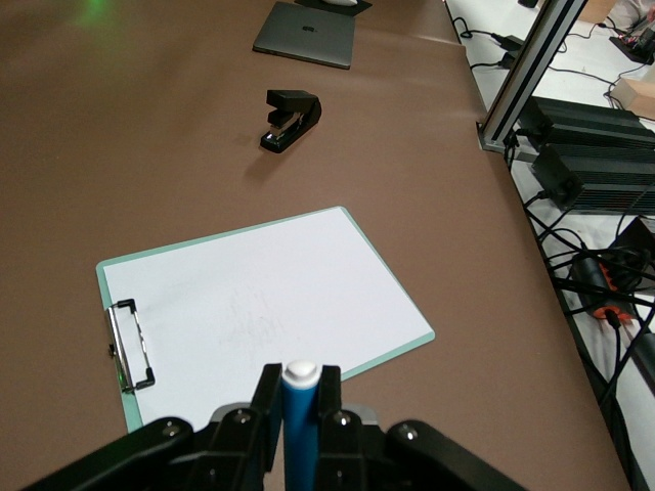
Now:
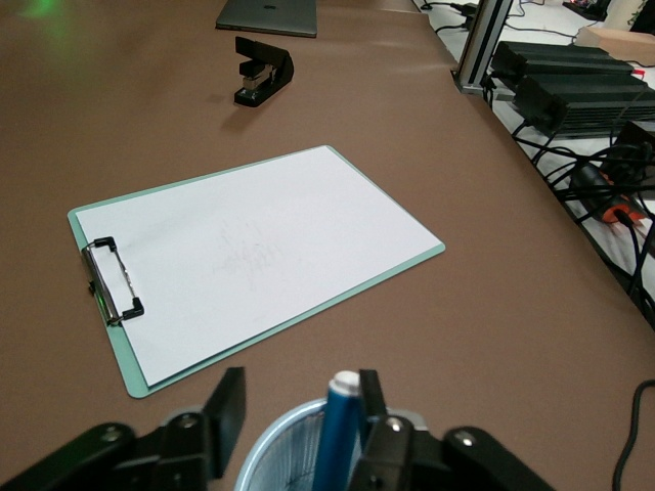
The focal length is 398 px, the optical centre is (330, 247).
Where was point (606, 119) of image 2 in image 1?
[620, 202]
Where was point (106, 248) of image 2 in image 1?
[128, 309]
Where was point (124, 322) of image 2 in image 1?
[137, 392]
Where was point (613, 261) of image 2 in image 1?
[594, 362]
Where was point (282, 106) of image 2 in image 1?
[305, 155]
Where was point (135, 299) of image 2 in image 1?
[148, 369]
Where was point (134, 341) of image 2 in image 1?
[144, 412]
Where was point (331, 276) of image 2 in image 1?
[324, 359]
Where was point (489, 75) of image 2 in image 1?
[515, 131]
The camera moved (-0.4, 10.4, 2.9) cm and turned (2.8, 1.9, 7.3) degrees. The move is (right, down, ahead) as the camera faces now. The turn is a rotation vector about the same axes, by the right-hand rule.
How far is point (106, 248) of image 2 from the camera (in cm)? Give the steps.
Same point in image 1: (128, 309)
Lens distortion: small
Corrected for the turn = (128, 309) rotated by (-2.8, -1.9, -7.3) degrees = (120, 357)
Parallax in y = 357 - 248 = 109 px
Pixels from centre = 357 - 247 = 110 px
Depth = (focal length * move down - pixels from centre * move ahead) / parallax = (398 * 10.4 - 110 * 2.9) / 109 = (4139.2 - 319) / 109 = 3820.2 / 109 = 35.0 cm
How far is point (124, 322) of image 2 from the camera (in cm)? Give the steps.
Same point in image 1: (137, 392)
Lens distortion: small
Corrected for the turn = (137, 392) rotated by (-2.8, -1.9, -7.3) degrees = (138, 442)
Parallax in y = 442 - 322 = 120 px
Pixels from centre = 442 - 247 = 195 px
Depth = (focal length * move down - pixels from centre * move ahead) / parallax = (398 * 10.4 - 195 * 2.9) / 120 = (4139.2 - 565.5) / 120 = 3573.7 / 120 = 29.8 cm
